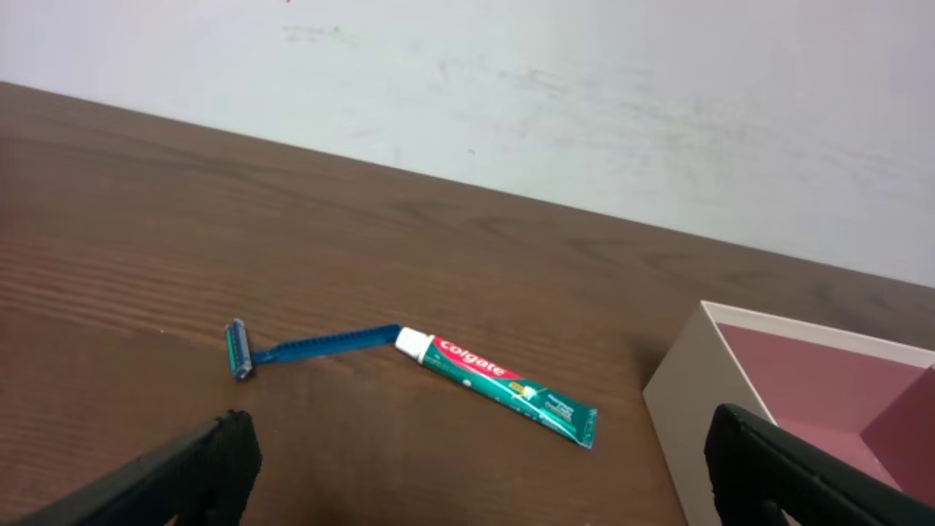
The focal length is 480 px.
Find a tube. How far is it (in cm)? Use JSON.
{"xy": [533, 401], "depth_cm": 31.3}
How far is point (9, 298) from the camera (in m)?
0.301
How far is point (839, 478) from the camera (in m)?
0.064
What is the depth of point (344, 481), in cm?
25.2
